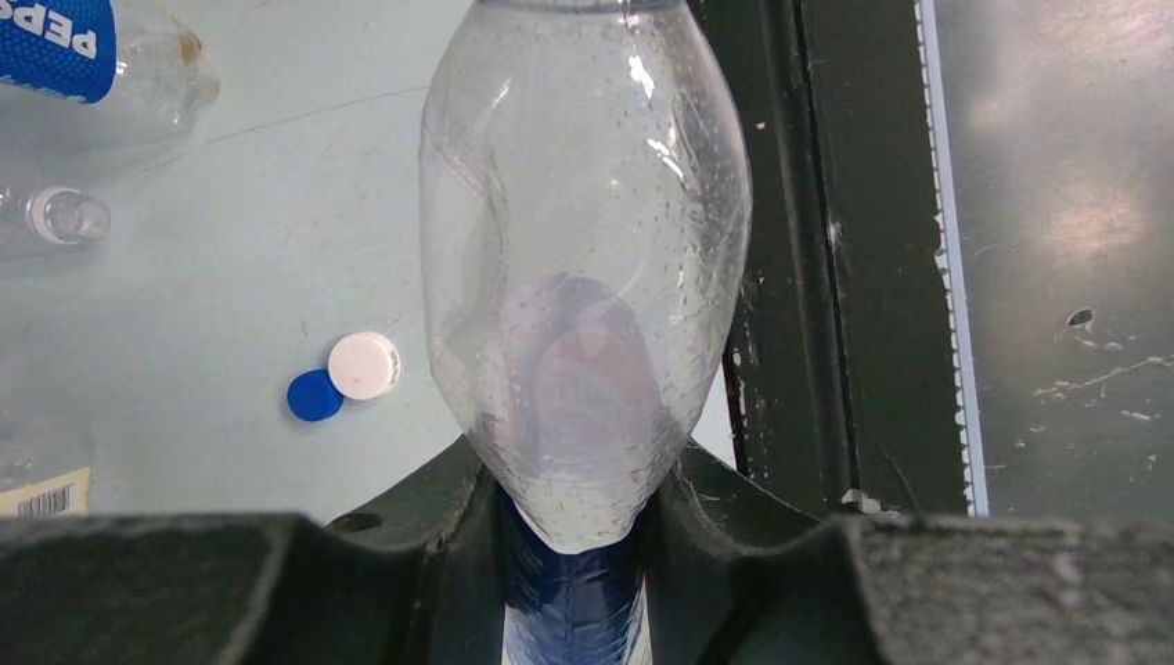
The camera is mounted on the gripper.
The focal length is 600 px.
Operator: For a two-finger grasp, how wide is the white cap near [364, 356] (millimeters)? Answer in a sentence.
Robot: To fit around the white cap near [364, 356], the fingers should spread 40 millimeters.
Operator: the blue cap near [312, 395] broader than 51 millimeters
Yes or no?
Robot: No
